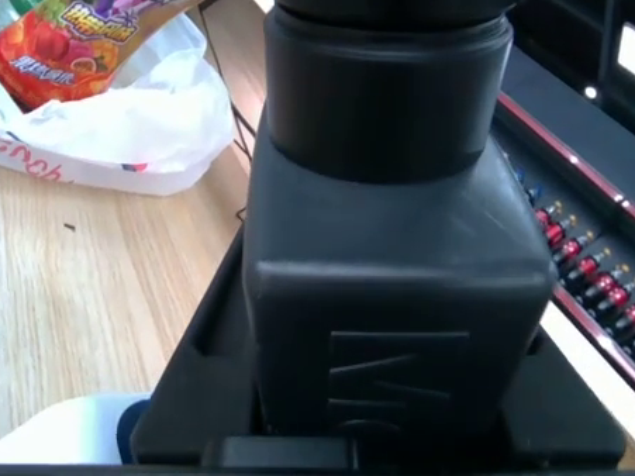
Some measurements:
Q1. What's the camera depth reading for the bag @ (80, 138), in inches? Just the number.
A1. 8.6

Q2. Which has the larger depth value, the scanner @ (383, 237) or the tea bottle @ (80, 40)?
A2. tea bottle

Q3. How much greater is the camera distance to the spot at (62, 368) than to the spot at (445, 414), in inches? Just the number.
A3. 4.6

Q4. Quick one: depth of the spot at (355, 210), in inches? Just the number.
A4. 2.3

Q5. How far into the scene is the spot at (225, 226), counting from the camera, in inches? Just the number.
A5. 17.1

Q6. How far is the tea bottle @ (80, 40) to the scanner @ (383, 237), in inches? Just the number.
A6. 10.8

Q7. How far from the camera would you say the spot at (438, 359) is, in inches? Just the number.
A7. 2.4

